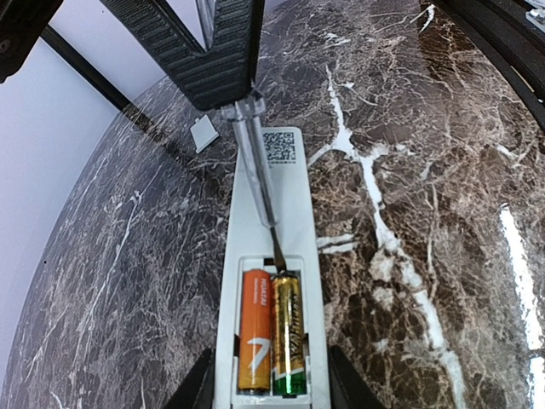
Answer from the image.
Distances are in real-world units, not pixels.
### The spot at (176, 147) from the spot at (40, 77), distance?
Around 57.9 cm

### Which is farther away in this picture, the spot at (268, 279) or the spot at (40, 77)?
The spot at (40, 77)

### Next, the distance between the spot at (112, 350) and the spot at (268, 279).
Around 16.8 cm

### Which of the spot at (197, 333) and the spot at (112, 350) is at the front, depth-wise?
The spot at (197, 333)

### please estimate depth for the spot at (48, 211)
Around 51.8 cm

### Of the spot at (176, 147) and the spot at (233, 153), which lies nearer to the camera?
The spot at (233, 153)

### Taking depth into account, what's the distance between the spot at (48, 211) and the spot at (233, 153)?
Around 53.8 cm

